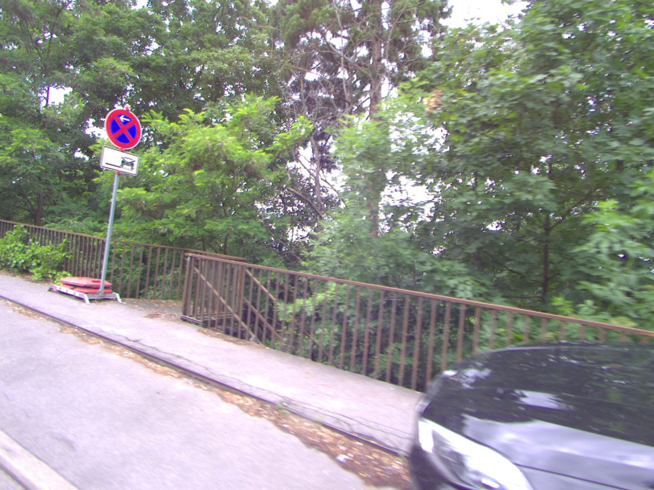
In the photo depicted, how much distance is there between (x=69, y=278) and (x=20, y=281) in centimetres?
91

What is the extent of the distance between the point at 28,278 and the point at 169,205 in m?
2.88

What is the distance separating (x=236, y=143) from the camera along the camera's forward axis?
27.8 ft

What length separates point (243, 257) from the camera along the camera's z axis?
27.0 ft

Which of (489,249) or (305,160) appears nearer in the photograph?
(489,249)

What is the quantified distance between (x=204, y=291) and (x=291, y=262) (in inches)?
404

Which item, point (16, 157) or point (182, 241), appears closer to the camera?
point (182, 241)

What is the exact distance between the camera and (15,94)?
985 centimetres

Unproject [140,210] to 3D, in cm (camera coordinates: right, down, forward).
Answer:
(-349, -62, 768)

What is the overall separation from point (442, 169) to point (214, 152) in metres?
3.92

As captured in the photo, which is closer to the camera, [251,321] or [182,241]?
[182,241]

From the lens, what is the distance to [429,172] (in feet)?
21.8

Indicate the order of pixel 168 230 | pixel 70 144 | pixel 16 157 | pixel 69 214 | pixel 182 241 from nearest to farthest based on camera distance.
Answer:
pixel 168 230, pixel 182 241, pixel 16 157, pixel 69 214, pixel 70 144

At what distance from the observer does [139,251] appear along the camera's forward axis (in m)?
8.03

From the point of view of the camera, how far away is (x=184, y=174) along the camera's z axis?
29.0 ft

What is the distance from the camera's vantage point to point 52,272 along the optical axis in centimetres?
760

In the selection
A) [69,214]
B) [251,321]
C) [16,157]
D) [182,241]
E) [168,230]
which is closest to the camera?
[168,230]

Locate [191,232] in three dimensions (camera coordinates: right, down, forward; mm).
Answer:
(-2567, -218, 7747)

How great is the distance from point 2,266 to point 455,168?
8.83 meters

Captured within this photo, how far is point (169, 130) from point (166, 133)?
97mm

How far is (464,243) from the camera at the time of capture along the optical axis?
16.7 feet

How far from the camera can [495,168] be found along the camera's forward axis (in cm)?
478

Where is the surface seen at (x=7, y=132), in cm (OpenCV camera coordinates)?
(-766, -260, 999)
